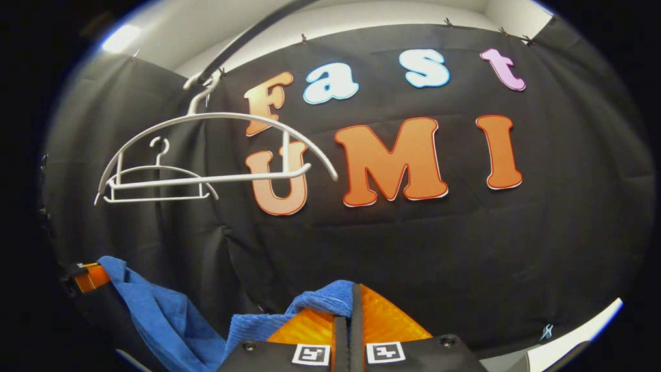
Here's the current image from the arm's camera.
### Depth-wise, which is further back, the point at 285,246 or the point at 450,276?
[A] the point at 285,246 [B] the point at 450,276
A

### Let me know the depth of the point at 238,281.
[A] 48.4 cm [B] 95.9 cm
B

### The point at 424,166 and the point at 279,164: which one is nearer to the camera?
[A] the point at 279,164 [B] the point at 424,166
B

